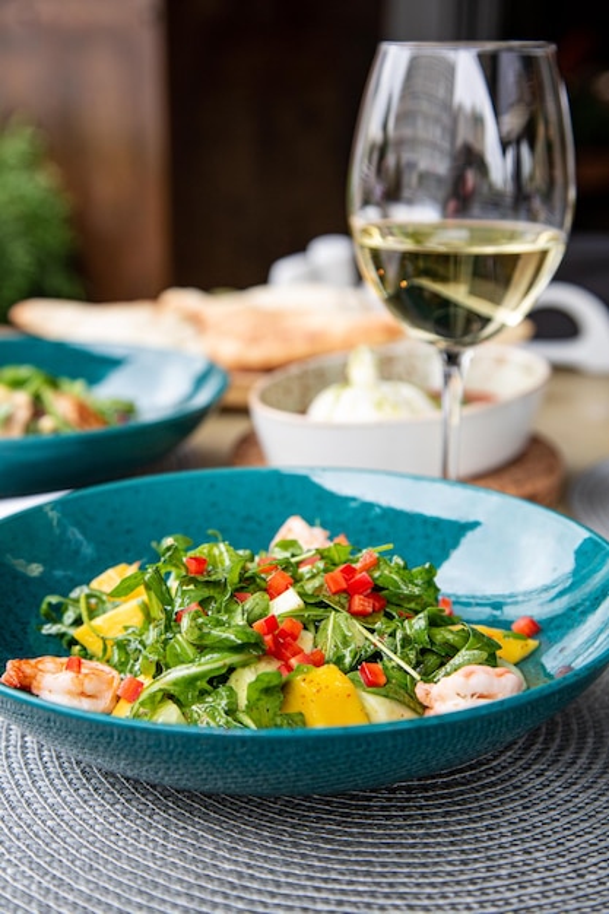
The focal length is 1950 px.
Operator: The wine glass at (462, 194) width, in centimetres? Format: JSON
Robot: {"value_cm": 9.6}
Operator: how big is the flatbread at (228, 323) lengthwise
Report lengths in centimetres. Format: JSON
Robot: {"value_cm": 33.9}
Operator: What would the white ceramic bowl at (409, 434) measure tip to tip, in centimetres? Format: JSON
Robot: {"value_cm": 14.2}
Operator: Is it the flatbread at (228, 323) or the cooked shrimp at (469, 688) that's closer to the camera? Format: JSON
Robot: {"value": "cooked shrimp"}
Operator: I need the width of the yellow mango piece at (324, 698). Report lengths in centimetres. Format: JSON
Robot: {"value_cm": 2.8}
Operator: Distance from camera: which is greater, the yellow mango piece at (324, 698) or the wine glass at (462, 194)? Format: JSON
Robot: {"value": "wine glass"}
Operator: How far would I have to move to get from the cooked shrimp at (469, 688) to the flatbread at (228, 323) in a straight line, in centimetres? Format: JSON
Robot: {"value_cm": 63.9}
